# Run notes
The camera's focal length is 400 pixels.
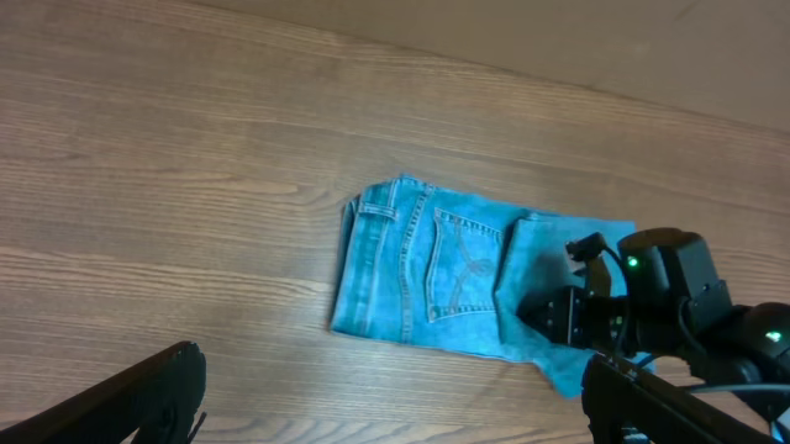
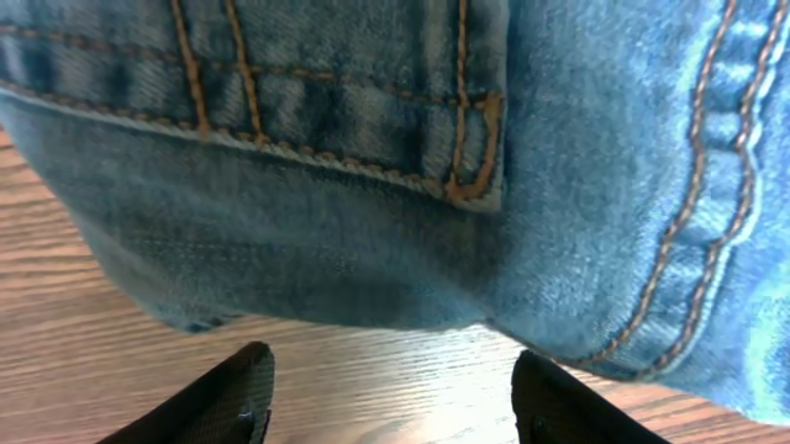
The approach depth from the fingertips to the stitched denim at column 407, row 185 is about 39 mm.
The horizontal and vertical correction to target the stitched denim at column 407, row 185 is 4 mm right and 30 mm up.
